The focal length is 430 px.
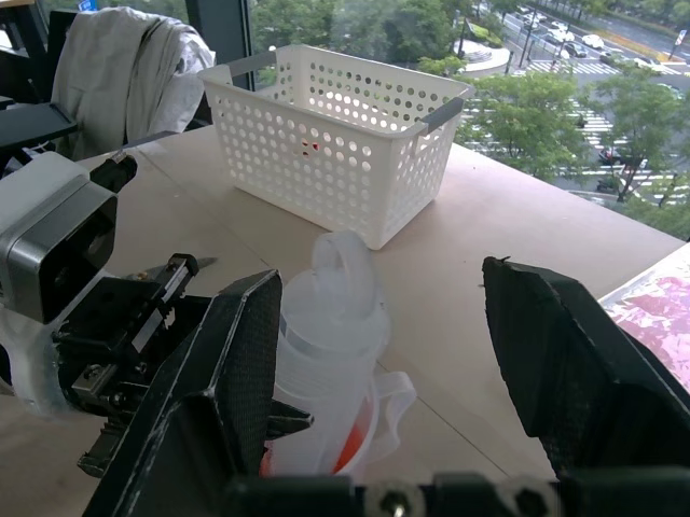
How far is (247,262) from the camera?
397 millimetres

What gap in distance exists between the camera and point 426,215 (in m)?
0.447

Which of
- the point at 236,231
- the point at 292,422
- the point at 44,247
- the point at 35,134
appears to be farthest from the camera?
the point at 35,134

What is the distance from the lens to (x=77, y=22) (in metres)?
1.067

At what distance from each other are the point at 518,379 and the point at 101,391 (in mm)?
145

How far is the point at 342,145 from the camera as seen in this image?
0.364m

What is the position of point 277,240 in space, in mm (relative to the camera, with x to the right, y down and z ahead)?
(-56, -17, 421)

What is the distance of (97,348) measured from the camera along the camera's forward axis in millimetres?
155

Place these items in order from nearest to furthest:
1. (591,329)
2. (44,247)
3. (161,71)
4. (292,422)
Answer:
1. (591,329)
2. (44,247)
3. (292,422)
4. (161,71)

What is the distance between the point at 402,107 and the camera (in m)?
0.468

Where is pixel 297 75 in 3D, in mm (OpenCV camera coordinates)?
(-48, -232, 537)

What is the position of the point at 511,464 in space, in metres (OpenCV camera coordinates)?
(0.111, 0.130, 0.262)

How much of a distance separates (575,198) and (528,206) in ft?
0.199

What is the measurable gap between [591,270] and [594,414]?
1.250 feet

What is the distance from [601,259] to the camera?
0.398 m

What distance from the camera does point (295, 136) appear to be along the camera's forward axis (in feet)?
1.294

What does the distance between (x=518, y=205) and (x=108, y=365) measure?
16.93 inches

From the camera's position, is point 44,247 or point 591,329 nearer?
point 591,329

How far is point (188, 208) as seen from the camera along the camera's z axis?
1.517 ft

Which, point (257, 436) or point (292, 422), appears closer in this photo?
point (257, 436)

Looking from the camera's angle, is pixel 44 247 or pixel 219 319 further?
pixel 44 247

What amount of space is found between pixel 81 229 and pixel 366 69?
1.379 feet

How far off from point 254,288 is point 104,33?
1280 millimetres
